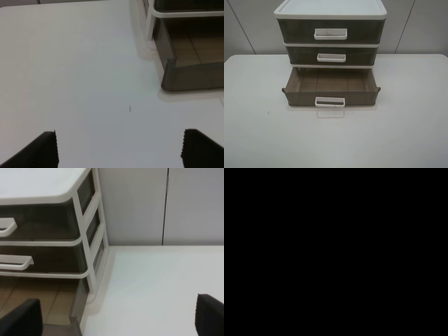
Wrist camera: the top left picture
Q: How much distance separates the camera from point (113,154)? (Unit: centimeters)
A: Somewhere near 31.1 centimeters.
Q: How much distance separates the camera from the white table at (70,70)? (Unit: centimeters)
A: Somewhere near 44.2 centimeters.
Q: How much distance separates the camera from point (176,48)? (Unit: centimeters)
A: Somewhere near 46.5 centimeters.
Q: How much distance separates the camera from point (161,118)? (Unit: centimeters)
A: Somewhere near 34.9 centimeters.
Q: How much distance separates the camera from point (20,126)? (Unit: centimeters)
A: Somewhere near 35.5 centimeters.
